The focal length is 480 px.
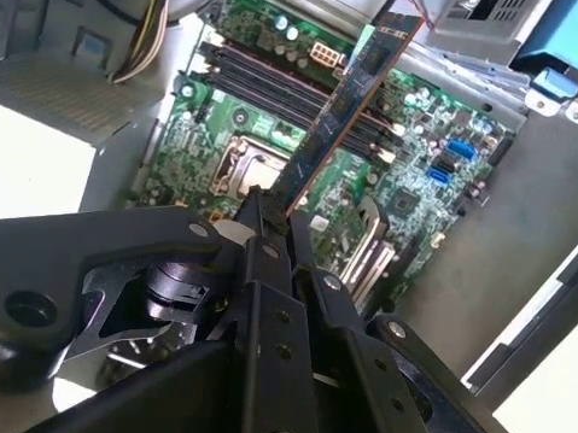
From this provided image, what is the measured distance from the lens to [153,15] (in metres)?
0.334

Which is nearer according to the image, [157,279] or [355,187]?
[157,279]

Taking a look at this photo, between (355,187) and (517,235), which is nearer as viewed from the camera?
(517,235)

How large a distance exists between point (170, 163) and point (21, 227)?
1.009 feet

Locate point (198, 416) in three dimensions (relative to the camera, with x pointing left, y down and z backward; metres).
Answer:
(0.013, 0.030, -0.068)

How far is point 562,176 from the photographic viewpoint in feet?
1.020

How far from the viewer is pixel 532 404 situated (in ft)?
1.651

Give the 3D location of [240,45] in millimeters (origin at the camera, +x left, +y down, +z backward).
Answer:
(34, -120, -339)

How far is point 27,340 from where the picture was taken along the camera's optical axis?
0.197 feet

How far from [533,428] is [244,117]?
0.454 metres

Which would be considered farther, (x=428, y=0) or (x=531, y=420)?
(x=531, y=420)

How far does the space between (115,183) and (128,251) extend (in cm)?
24.1

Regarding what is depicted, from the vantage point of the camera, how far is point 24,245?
0.075 metres

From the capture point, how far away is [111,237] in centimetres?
9.0

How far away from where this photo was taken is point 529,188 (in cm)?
33.6

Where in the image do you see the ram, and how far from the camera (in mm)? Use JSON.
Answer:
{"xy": [348, 106], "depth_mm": 154}

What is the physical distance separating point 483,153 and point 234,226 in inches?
11.63

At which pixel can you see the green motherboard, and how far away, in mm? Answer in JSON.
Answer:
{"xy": [237, 111], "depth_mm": 363}

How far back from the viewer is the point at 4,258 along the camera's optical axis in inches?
2.75
